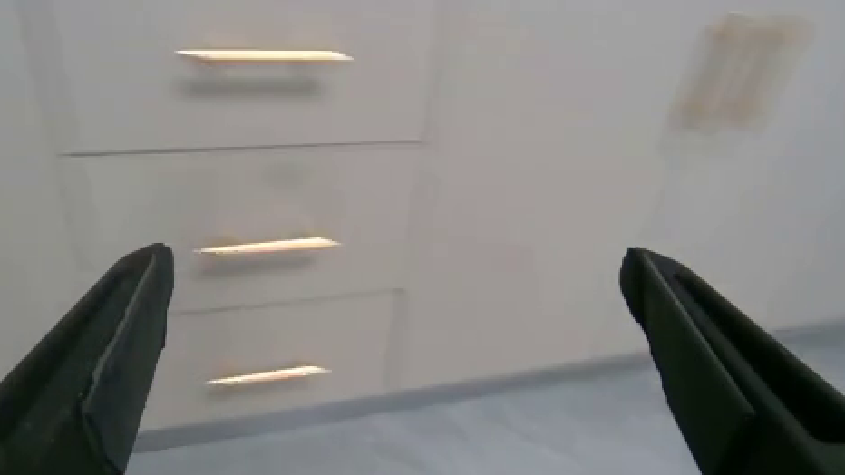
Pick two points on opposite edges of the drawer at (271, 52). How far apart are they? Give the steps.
Real size ≈ 39.4 cm
Edge pixels: (35, 52), (428, 52)
Apparent size = 428 - 35 = 393 px
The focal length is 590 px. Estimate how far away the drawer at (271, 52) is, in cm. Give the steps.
Distance from the camera = focal length × real size / apparent size = 590 × 39.4 / 393 = 59.2 cm
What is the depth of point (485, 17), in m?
0.65
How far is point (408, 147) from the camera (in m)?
0.73
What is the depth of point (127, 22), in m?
0.55
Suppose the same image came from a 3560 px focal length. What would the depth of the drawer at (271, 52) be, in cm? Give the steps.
Distance from the camera = focal length × real size / apparent size = 3560 × 39.4 / 393 = 356.9 cm
